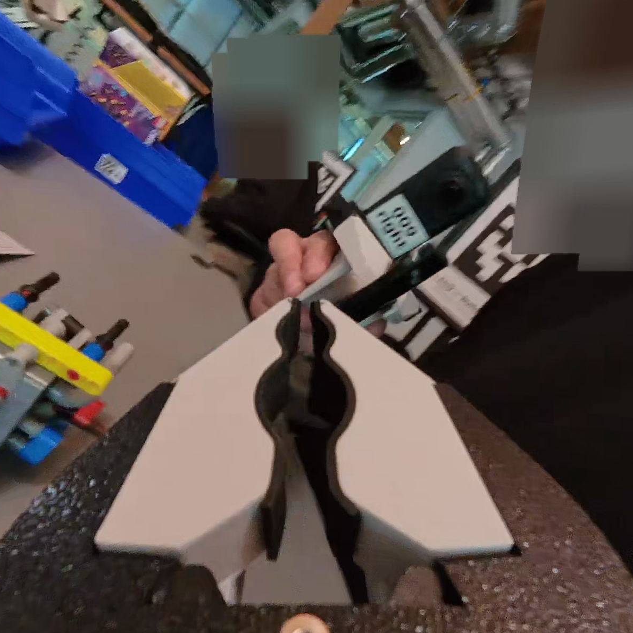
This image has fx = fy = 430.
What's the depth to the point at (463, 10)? approximately 3.687 m
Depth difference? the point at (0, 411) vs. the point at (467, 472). approximately 0.066 m
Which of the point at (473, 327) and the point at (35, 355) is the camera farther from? the point at (473, 327)
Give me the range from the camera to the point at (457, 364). approximately 0.365 m
